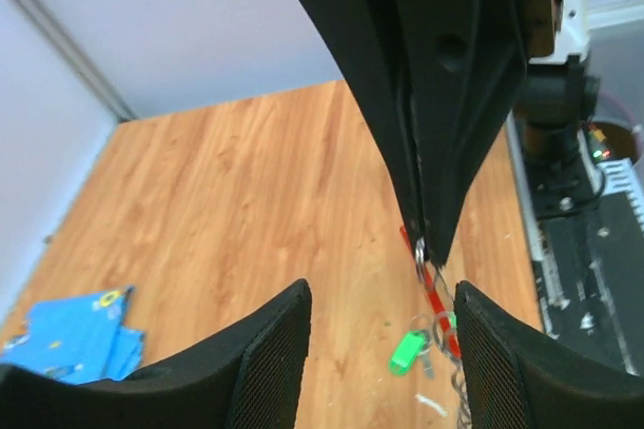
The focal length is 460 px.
After a 6 centimeters push forward along its pointing axis, is the end effector still shy of the green-tagged key at x=408, y=349? (yes/no)
yes
Is the green-tagged key at x=408, y=349 sitting left or right of the fingertips?
right
